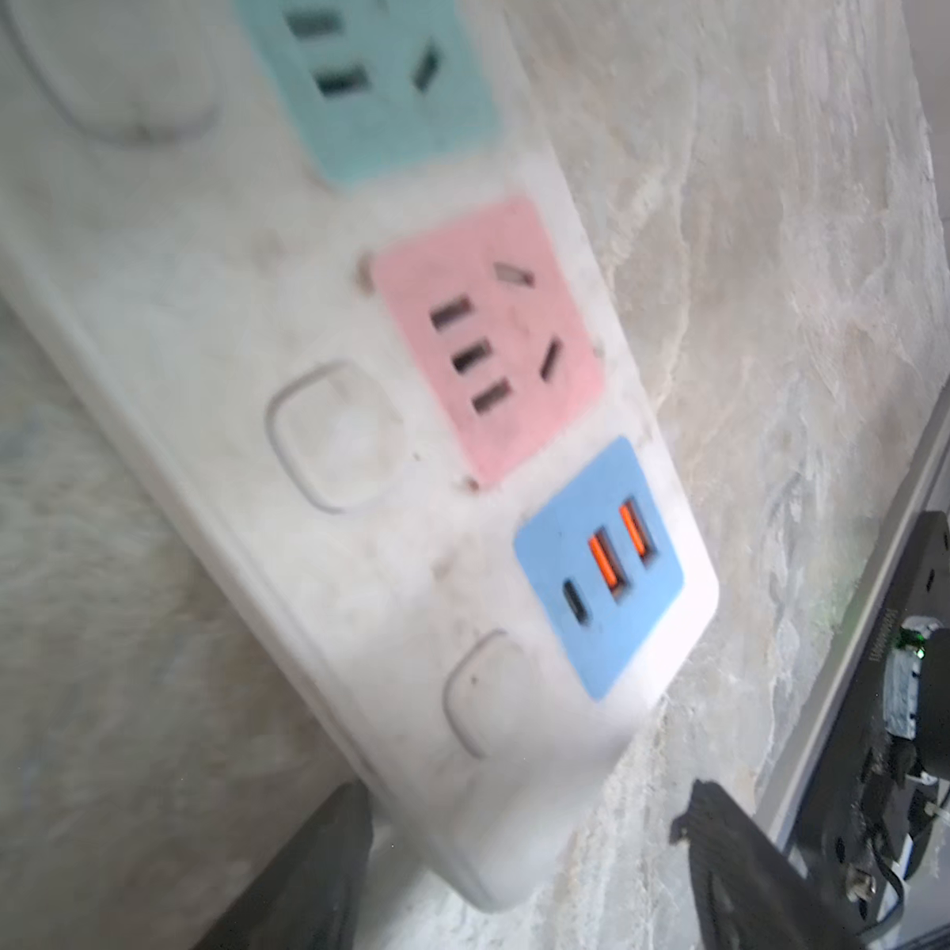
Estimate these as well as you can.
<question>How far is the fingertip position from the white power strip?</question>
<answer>Approximately 2.4 inches</answer>
